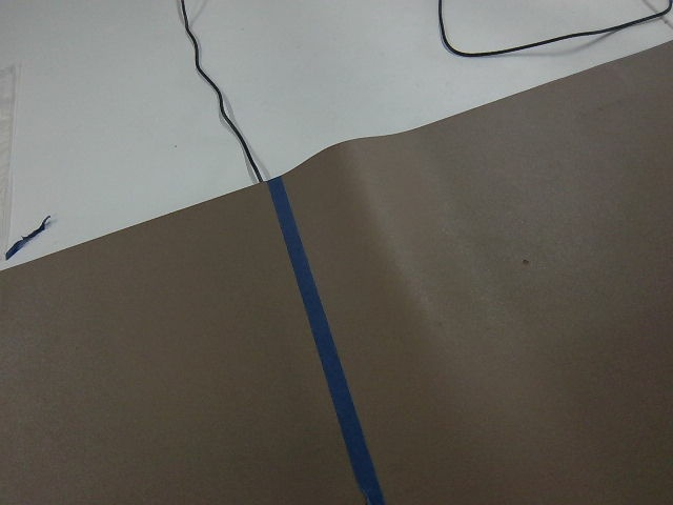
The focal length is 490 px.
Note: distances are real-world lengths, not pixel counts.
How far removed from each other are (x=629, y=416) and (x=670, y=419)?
0.058 ft

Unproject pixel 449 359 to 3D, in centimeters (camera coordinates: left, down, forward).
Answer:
(-5.9, 5.4, 25.6)

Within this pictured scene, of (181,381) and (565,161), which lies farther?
(565,161)

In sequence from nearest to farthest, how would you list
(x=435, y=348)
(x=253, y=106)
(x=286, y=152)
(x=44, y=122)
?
(x=435, y=348) < (x=286, y=152) < (x=253, y=106) < (x=44, y=122)

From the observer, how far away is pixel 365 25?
550 mm

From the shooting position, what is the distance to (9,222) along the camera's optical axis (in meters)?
0.49

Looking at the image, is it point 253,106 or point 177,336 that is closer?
point 177,336

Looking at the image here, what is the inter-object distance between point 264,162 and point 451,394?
1.010 ft

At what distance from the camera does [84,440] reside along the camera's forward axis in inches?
10.54

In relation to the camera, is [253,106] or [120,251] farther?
[253,106]

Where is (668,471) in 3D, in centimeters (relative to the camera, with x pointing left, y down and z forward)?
(-14.9, 9.7, 21.8)

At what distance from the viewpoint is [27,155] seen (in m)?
0.53

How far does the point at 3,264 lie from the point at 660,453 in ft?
1.75

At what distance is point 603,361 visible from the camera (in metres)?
0.24

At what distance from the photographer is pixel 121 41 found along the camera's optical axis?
1.981 feet

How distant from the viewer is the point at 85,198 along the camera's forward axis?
490 mm

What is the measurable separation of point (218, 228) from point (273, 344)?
0.09 m

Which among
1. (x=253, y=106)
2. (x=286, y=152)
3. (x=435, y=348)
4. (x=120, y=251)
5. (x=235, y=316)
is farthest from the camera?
(x=253, y=106)

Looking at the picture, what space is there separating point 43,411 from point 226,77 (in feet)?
1.29

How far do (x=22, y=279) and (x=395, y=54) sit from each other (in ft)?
1.33

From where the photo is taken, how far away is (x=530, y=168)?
30.4 cm

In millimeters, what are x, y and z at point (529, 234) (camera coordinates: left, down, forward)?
(-111, -12, 283)

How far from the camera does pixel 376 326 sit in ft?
0.89
